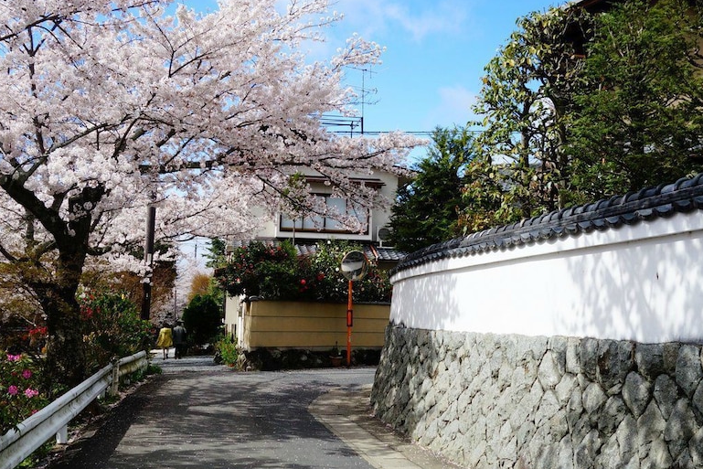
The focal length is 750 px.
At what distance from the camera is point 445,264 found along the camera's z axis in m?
10.2

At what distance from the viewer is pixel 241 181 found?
14963mm

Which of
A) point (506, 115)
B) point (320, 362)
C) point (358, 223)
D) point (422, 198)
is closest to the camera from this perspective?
point (506, 115)

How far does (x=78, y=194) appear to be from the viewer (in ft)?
40.5

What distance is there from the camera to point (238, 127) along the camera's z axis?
13473 millimetres

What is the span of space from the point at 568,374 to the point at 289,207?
9739mm

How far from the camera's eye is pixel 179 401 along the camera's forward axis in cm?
1327

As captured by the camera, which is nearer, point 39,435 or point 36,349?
point 39,435

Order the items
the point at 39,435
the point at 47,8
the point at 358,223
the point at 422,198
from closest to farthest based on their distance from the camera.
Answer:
the point at 39,435 < the point at 47,8 < the point at 358,223 < the point at 422,198

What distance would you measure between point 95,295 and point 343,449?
6.62 m

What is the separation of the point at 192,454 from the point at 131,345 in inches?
384

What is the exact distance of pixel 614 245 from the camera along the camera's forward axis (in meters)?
6.24

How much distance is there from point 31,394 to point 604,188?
889cm

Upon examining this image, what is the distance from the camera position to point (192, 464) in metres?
7.95

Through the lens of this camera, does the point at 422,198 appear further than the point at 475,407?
Yes

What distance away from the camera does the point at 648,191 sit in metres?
5.79

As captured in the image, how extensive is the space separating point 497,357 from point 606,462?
7.88 ft

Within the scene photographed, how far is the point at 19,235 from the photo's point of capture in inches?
641

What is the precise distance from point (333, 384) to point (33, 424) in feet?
32.5

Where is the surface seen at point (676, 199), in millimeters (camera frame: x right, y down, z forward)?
(2316, -249, 5379)

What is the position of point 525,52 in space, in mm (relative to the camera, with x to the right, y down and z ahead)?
(3099, -3250, 13366)

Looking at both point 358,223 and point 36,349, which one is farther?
point 358,223

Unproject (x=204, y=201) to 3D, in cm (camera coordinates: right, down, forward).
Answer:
(-414, -93, 2110)
